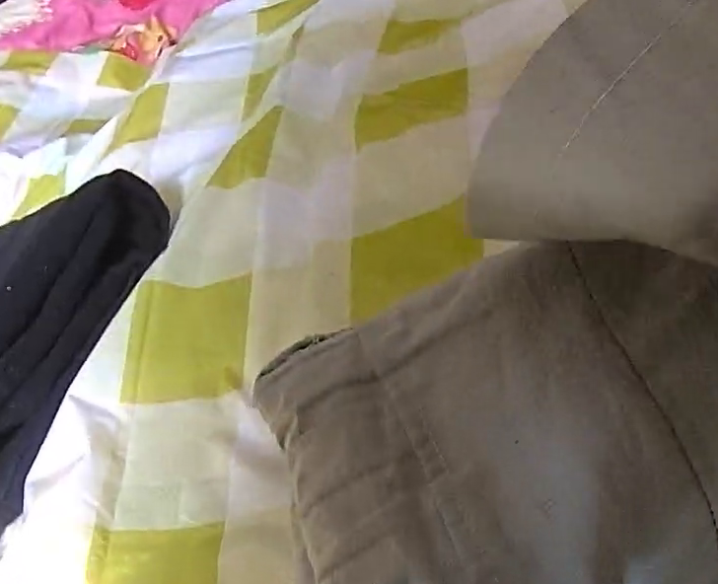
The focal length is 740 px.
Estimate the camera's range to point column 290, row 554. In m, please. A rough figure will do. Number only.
0.22
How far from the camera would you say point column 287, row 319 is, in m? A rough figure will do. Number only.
0.30
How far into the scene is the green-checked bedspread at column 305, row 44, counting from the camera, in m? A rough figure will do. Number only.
0.45
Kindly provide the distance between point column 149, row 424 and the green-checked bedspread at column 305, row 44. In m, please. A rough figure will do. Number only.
0.27
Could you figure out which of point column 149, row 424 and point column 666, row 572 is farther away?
point column 149, row 424
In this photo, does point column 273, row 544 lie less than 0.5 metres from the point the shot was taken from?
yes
